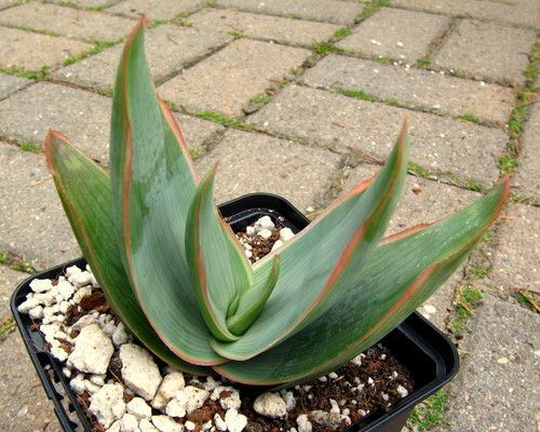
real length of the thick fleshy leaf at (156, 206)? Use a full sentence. End to end, the thick fleshy leaf at (156, 206) spans about 12.8 centimetres.
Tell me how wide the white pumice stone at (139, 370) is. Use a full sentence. To fit around the white pumice stone at (139, 370), the fingers should spread 1.5 centimetres.
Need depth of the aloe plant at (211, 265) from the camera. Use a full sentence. The camera's distance to the aloe plant at (211, 265) comes out to 32.5 centimetres.
